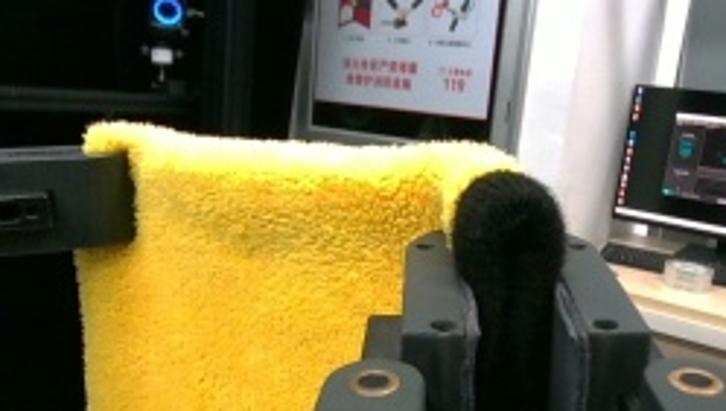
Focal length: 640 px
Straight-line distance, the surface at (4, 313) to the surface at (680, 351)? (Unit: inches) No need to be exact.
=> about 59 in
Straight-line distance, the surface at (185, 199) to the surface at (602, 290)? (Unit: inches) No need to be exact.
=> about 5 in
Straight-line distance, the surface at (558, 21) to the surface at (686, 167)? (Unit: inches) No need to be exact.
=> about 22 in
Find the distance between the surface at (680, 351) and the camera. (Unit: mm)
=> about 1154 mm
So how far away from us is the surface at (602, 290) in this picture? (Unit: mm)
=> about 84 mm
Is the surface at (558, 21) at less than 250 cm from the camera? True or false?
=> true
